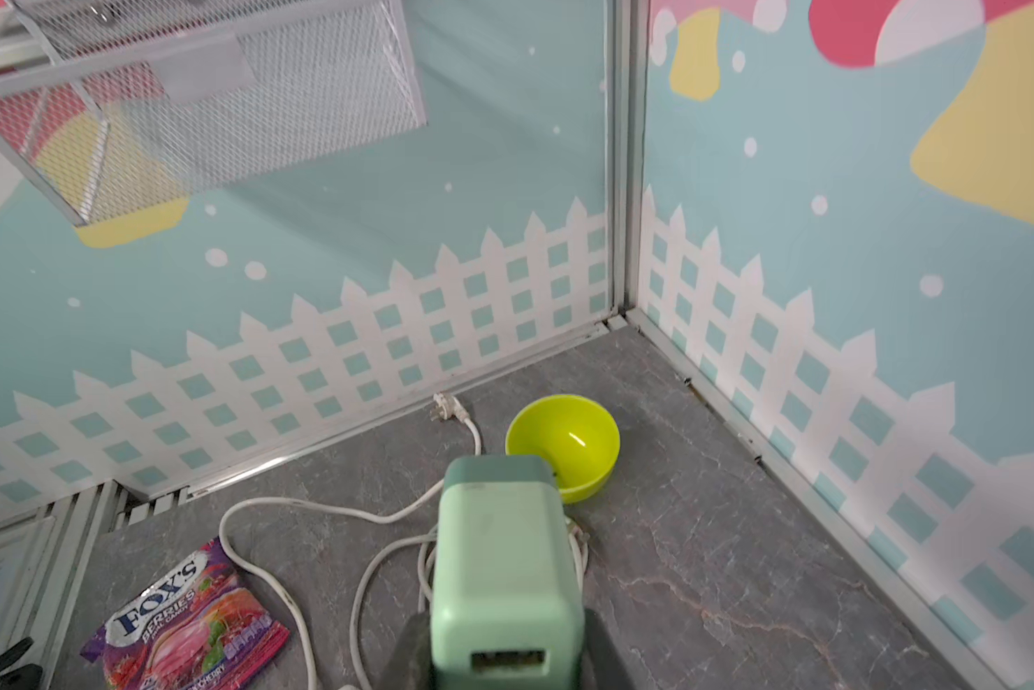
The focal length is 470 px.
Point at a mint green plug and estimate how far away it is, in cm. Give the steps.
Location: (505, 628)
Endpoints: (431, 635), (582, 635)
Apparent size = 582 - 431 = 151 px
Real size ~ 2.7 cm
Distance from the camera = focal length * real size / apparent size = 470 * 2.7 / 151 = 8.4 cm
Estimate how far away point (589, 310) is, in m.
0.719
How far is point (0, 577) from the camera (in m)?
0.524
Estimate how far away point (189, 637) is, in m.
0.413
